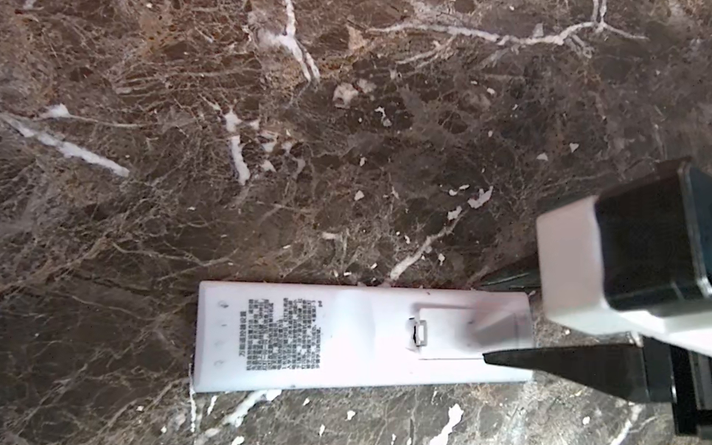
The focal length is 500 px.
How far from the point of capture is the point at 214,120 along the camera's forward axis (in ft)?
0.94

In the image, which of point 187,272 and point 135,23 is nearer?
point 187,272

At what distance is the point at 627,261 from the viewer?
0.380 ft

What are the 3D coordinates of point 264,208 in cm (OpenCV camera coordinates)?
(-4.7, -0.6, 28.1)

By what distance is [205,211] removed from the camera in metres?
0.27

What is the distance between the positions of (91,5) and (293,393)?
214 mm

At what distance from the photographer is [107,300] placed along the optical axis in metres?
0.25

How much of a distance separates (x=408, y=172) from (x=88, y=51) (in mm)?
175

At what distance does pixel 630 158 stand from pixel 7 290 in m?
0.38

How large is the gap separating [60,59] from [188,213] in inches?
3.66

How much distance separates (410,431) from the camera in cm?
26.5

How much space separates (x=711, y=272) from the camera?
4.10 inches

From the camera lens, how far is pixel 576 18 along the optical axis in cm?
36.7

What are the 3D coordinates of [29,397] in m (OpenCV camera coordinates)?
(-0.141, 0.074, 0.237)

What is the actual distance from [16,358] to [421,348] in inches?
7.20

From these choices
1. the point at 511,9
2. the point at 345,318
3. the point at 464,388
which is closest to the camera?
the point at 345,318

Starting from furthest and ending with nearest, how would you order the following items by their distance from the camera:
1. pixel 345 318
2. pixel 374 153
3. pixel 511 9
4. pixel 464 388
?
pixel 511 9
pixel 374 153
pixel 464 388
pixel 345 318

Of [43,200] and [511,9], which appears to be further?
[511,9]

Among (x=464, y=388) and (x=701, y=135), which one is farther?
(x=701, y=135)

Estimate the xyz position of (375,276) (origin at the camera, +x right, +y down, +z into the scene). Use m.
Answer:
(0.013, 0.030, 0.284)

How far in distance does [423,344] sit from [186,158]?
15.4 cm

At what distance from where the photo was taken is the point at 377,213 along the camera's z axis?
29.4 cm

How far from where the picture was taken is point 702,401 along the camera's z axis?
0.523 feet
